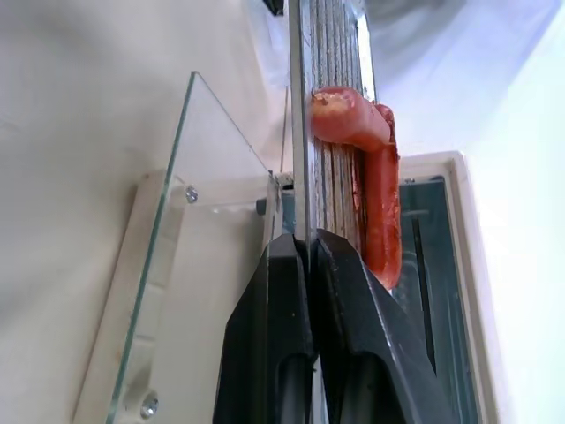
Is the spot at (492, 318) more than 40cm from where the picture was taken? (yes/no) no
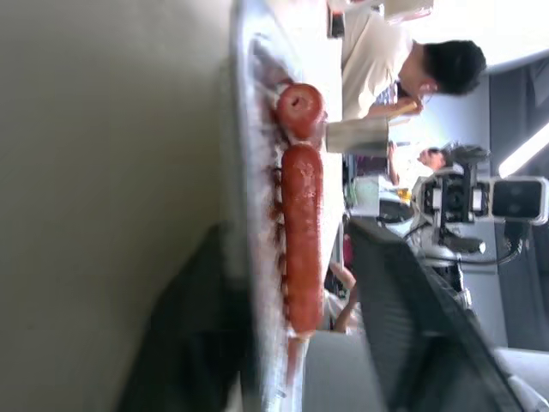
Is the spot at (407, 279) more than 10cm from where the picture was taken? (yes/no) no
